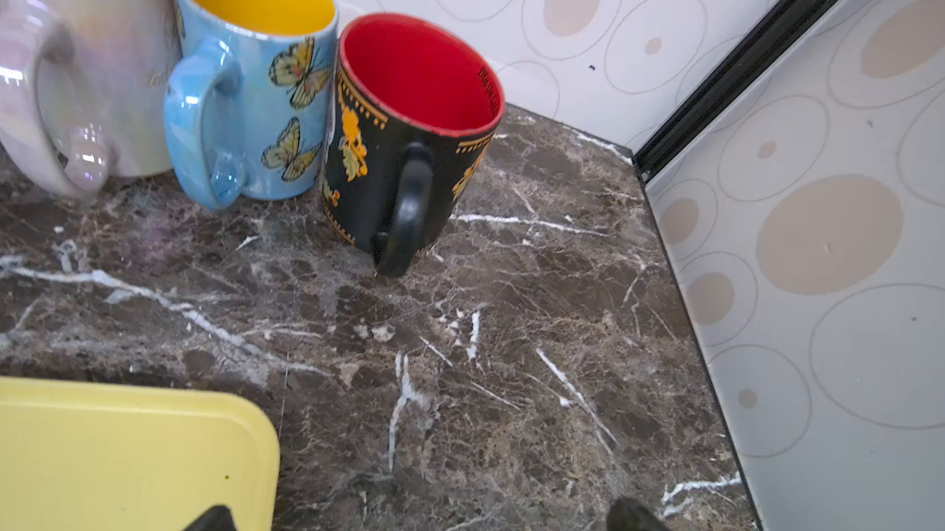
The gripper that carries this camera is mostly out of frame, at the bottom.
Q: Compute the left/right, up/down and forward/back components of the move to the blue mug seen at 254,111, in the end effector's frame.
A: Left: 0.092 m, then up: 0.080 m, then forward: 0.179 m
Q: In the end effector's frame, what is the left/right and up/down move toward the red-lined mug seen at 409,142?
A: Left: 0.005 m, then up: 0.067 m
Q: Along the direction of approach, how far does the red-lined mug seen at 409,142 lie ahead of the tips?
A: Approximately 0.161 m
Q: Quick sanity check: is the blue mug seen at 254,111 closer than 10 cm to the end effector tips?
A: No
